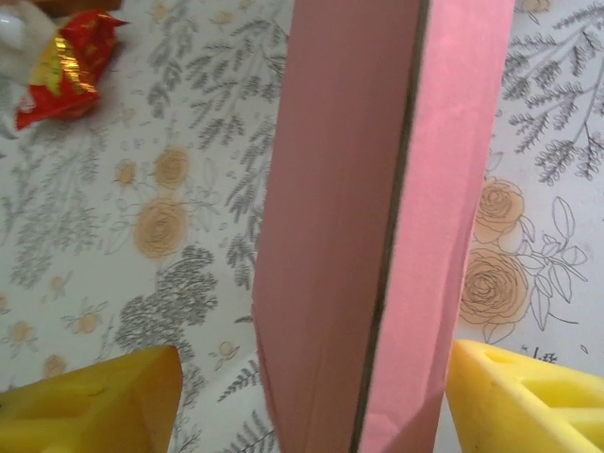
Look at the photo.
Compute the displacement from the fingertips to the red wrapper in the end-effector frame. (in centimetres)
The red wrapper is 16.8 cm left, 5.9 cm up and 20.7 cm forward.
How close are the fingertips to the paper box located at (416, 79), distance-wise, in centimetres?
approx 7.0 cm
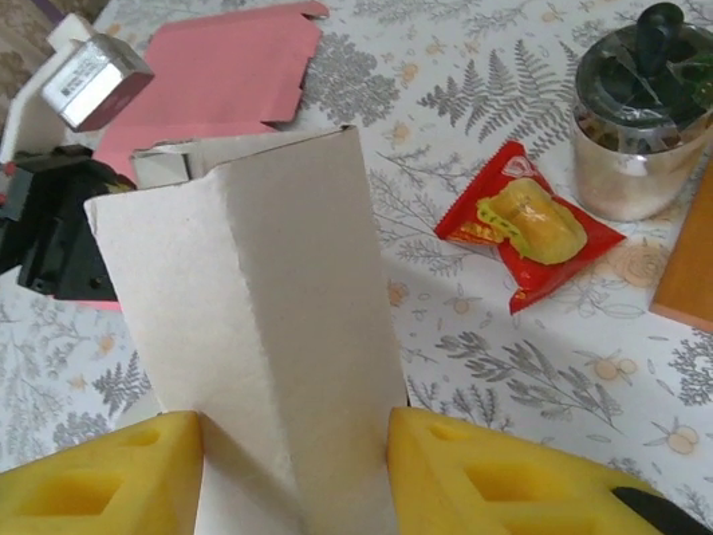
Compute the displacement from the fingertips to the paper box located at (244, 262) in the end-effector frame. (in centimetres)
The paper box located at (244, 262) is 0.7 cm left, 3.7 cm up and 0.3 cm back.
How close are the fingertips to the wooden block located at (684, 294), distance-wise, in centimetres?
approx 28.8 cm
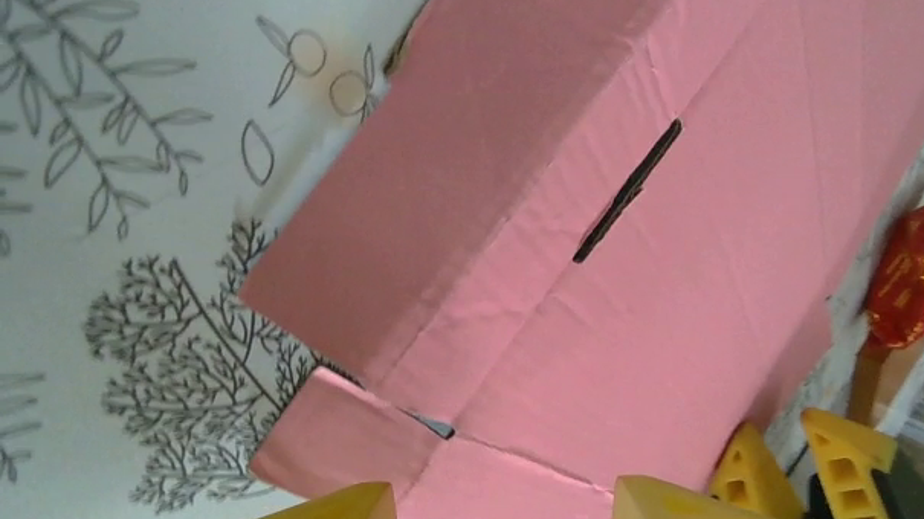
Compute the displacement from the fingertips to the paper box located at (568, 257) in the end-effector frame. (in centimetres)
The paper box located at (568, 257) is 1.4 cm right, 2.3 cm up and 4.6 cm forward.
